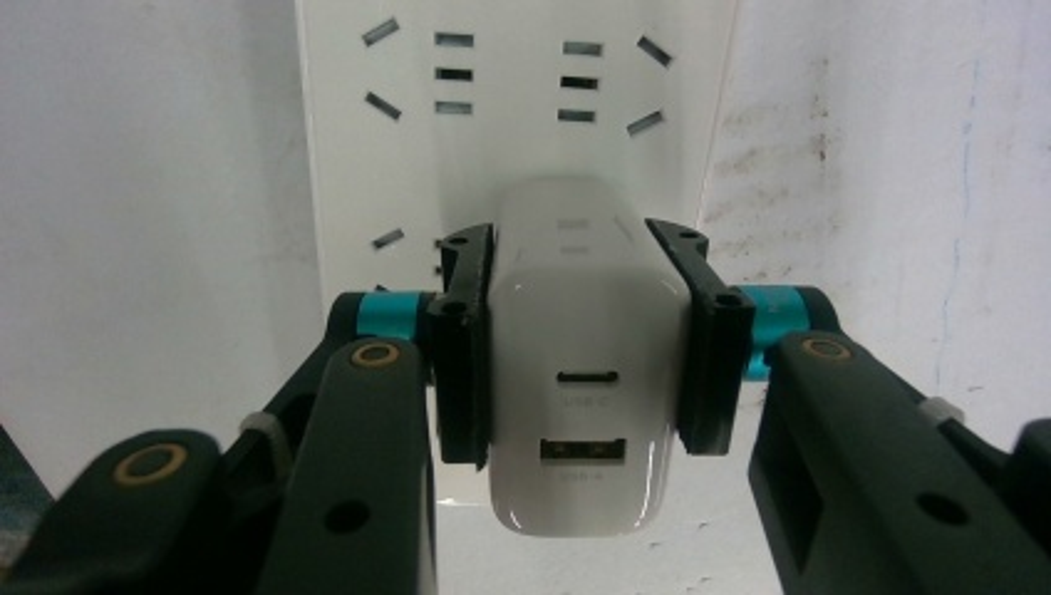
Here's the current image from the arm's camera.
(1) Ignore everything else; how wide is the white charger? In cm, please. Tell me briefly.
Solution: Probably around 3.0 cm.
(2) Actual length of the white charger, please. In cm, please. Tell me briefly.
Solution: Somewhere around 7.0 cm.
(3) How far does the white charger lie from the point of view of this shot? In cm, please. Answer in a sentence.
Solution: The camera is 8.0 cm from the white charger.
